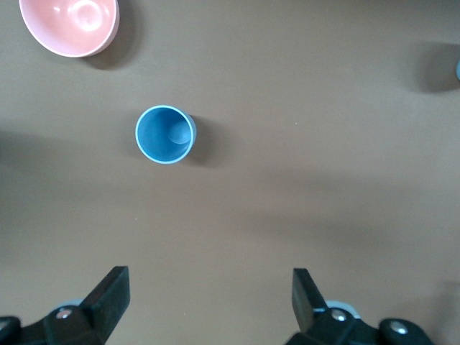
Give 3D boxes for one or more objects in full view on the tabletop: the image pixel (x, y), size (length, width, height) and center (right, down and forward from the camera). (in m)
blue cup: [164, 134]; [0.076, 0.073, 0.097]; [-0.093, -0.061, 0.433] m

